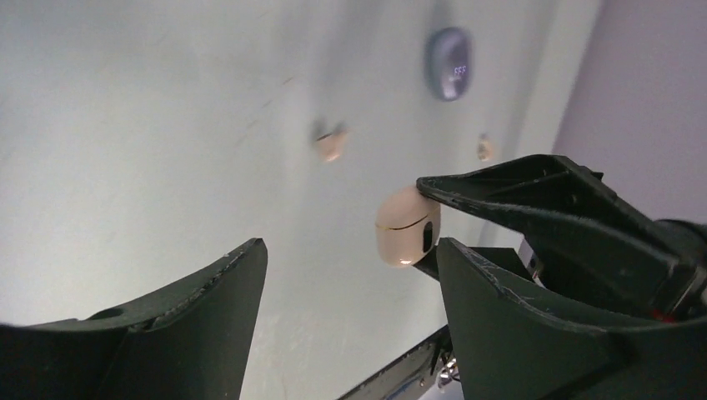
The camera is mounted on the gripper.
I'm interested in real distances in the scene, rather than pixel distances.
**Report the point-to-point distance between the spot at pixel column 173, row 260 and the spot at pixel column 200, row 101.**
approx. 86 millimeters

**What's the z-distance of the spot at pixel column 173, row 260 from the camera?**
approx. 194 millimeters

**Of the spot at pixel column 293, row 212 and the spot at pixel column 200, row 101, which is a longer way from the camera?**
the spot at pixel column 293, row 212

